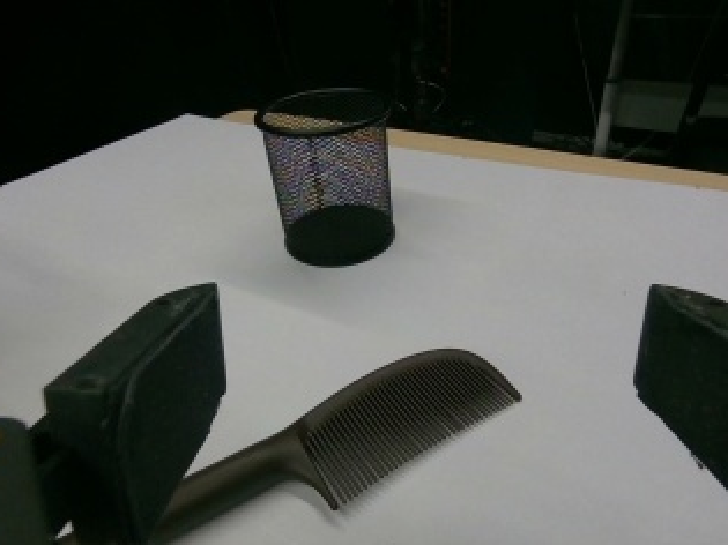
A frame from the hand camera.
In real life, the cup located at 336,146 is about five inches long.
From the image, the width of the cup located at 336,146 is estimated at three inches.
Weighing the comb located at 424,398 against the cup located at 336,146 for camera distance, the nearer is the comb.
